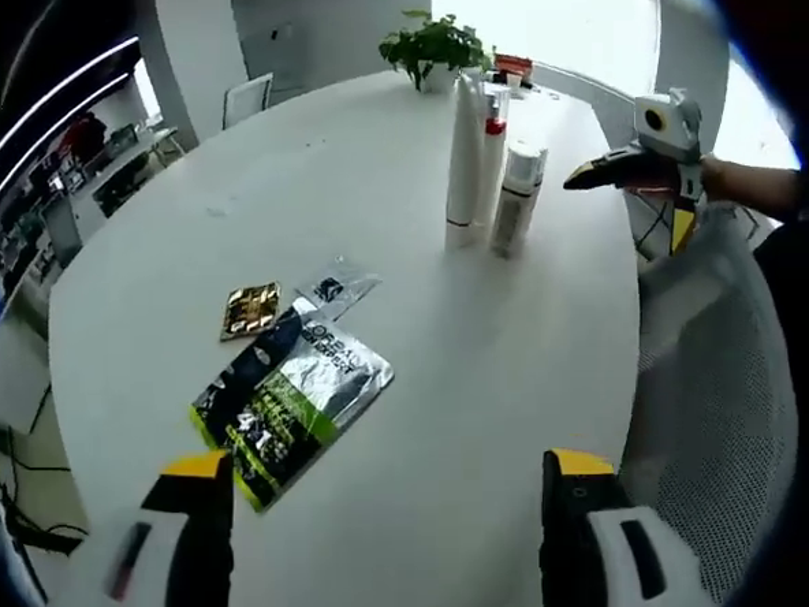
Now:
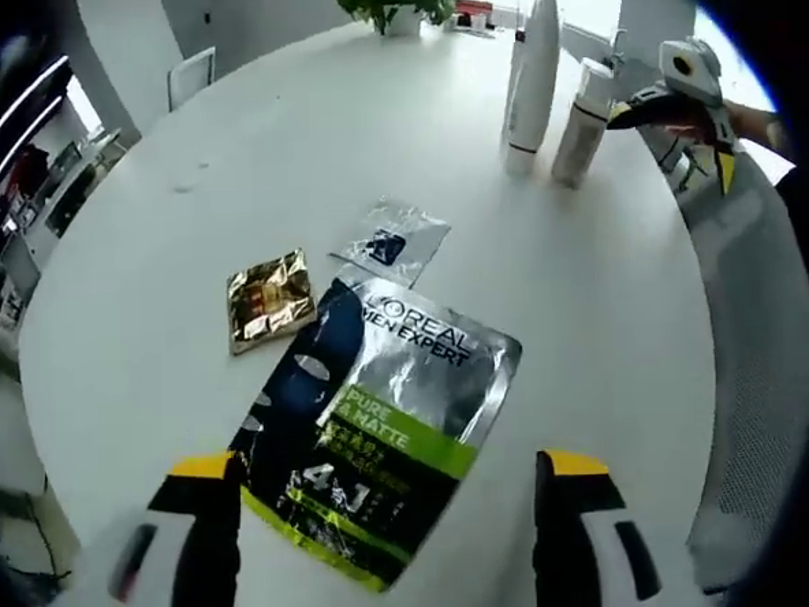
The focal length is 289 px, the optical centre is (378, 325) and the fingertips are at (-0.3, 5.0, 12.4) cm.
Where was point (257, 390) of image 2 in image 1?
[227, 363]
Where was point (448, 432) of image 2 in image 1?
[326, 413]
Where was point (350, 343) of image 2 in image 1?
[286, 346]
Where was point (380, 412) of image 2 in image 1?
[290, 390]
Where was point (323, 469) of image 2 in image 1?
[248, 417]
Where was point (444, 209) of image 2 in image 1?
[386, 268]
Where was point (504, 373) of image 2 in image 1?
[376, 384]
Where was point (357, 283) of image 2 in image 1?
[303, 310]
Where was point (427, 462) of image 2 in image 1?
[307, 428]
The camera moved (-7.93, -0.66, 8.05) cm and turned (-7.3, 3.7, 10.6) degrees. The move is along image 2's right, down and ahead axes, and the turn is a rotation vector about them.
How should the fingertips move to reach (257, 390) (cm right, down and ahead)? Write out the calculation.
In image 1: (227, 363)
Lens distortion: too large to triangulate
Depth by eye ≈ 15.9 cm
Right of the camera ≈ -7.2 cm
Down from the camera ≈ 3.9 cm
Offset = (right, down, depth) - fingertips = (-7.2, 3.9, 15.9) - (-0.3, 5.0, 12.4) = (-6.9, -1.1, 3.5) cm
Is that point where the fingertips would close? no
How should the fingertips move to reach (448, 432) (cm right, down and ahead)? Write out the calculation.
In image 1: (326, 413)
Lens distortion: small
Without the rotation = (326, 413) rotated by (7.3, -3.7, -10.6) degrees = (322, 385)
Parallax in x = 322 - 448 = -126 px
Pixels from centre = 322 - 378 = -56 px
Depth = (focal length · move right - pixels from centre · move ahead) / parallax = (289 · (-7.93) - (-56) · 8.05) / (-126) = (-2291.77 - (-450.8)) / (-126) = -1840.97 / (-126) = 14.6 cm
Right of the camera ≈ 3.8 cm
Down from the camera ≈ 5.8 cm
Offset = (right, down, depth) - fingertips = (3.8, 5.8, 14.6) - (-0.3, 5.0, 12.4) = (4.1, 0.8, 2.2) cm
Is that point where the fingertips would close? no
